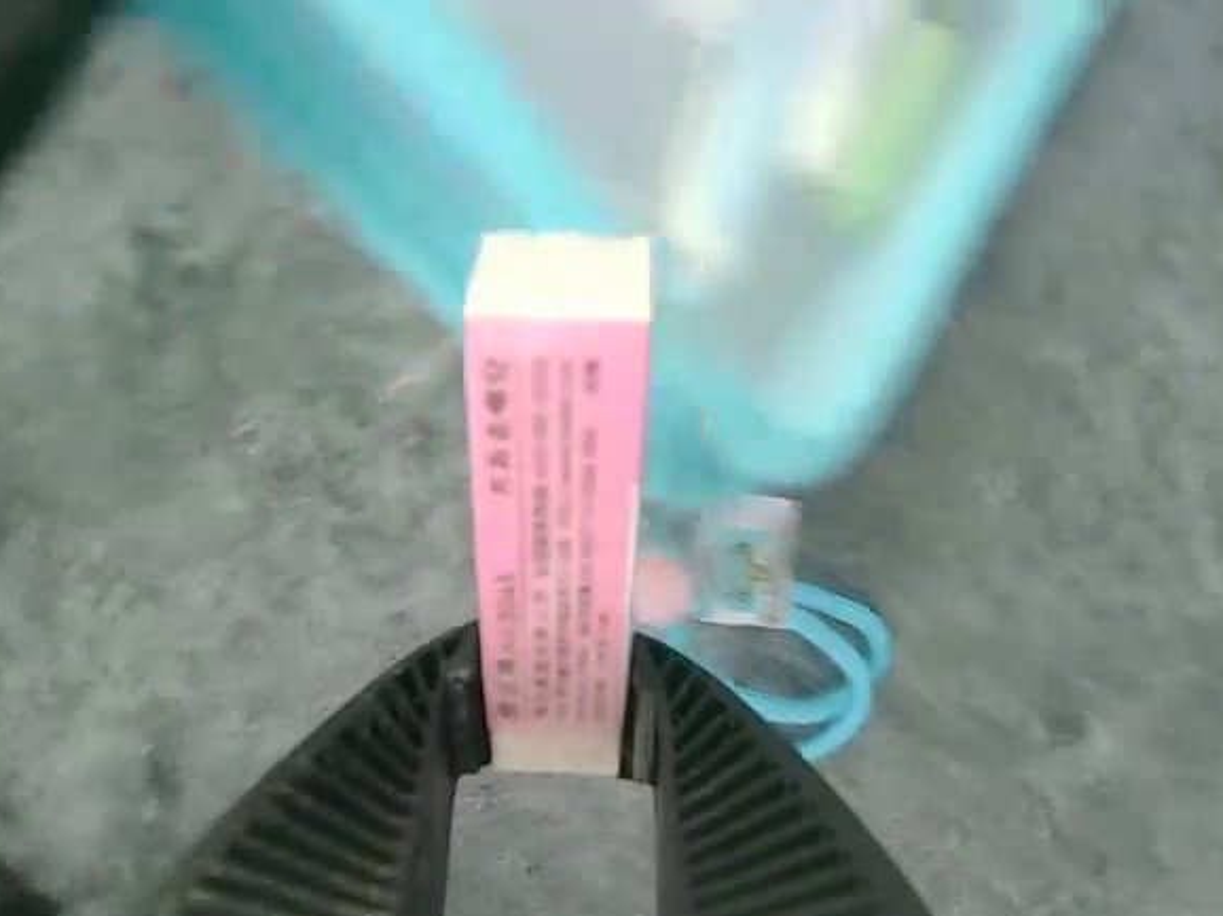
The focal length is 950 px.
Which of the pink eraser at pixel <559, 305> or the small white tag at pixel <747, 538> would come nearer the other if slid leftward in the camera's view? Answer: the small white tag
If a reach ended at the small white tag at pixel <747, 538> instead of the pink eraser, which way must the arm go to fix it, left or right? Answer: left
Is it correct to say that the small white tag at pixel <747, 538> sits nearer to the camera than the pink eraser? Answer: no
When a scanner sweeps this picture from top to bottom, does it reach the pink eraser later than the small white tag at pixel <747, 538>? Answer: no
